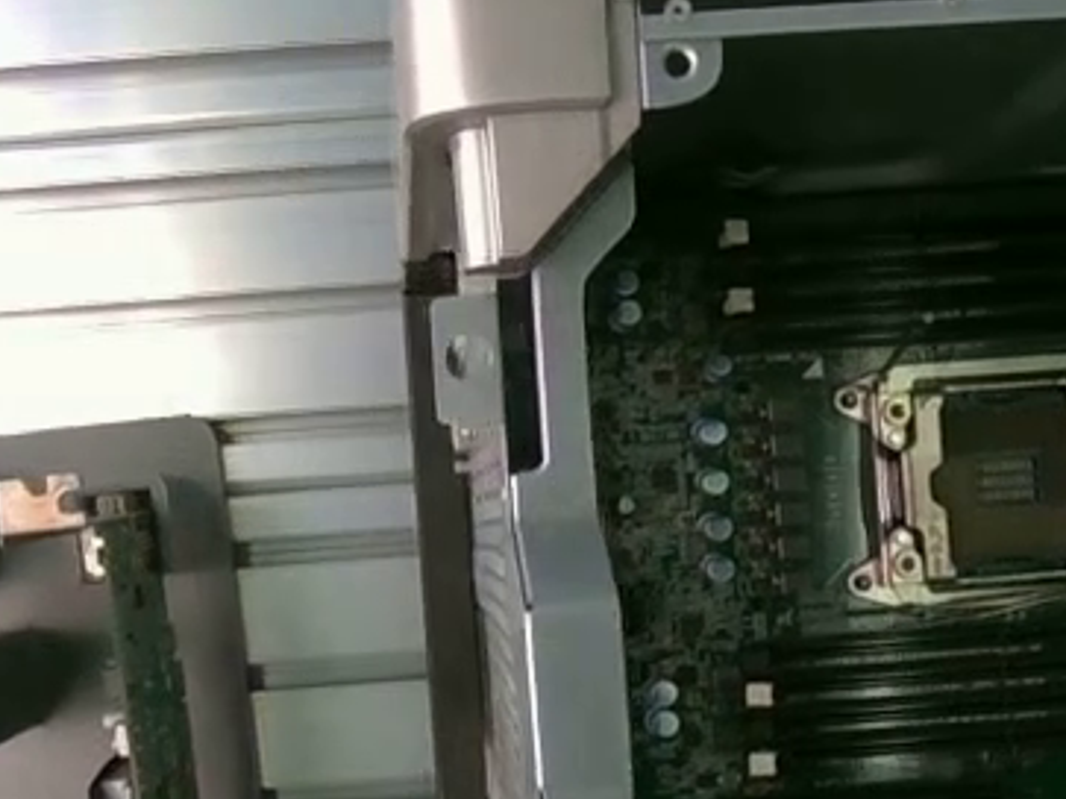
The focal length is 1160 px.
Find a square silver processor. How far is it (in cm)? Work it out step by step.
Position in the image: (1002, 486)
Opposite edges: (994, 360), (1014, 606)
Size in the image = sqrt((1014 - 994)**2 + (606 - 360)**2) = 247 px
Actual size ~ 7.6 cm
Distance = focal length * actual size / size in the image = 1160 * 7.6 / 247 = 35.7 cm
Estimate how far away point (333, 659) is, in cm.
37.0
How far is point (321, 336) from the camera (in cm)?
37.1
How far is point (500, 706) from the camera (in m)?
0.283
